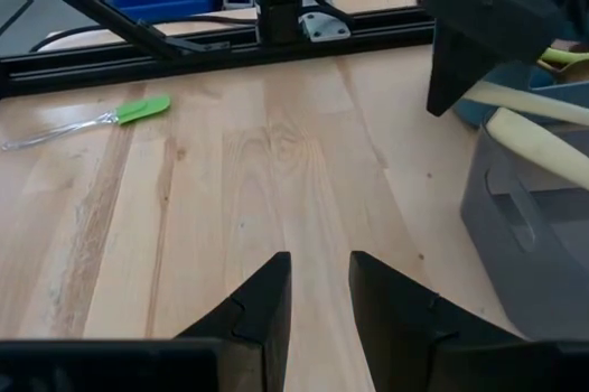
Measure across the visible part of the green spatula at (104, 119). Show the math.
Real size ~ 17.4 cm
Edge pixels: (8, 151), (169, 99)
Apparent size = sqrt((169 - 8)**2 + (151 - 99)**2) = 169 px
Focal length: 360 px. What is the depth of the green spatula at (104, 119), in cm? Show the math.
Depth = focal length * real size / apparent size = 360 * 17.4 / 169 = 37.1 cm
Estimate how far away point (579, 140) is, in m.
0.231
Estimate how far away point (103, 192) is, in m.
0.324
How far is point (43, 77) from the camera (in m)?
0.437
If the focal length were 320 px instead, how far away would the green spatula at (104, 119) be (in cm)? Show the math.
Depth = focal length * real size / apparent size = 320 * 17.4 / 169 = 32.9 cm
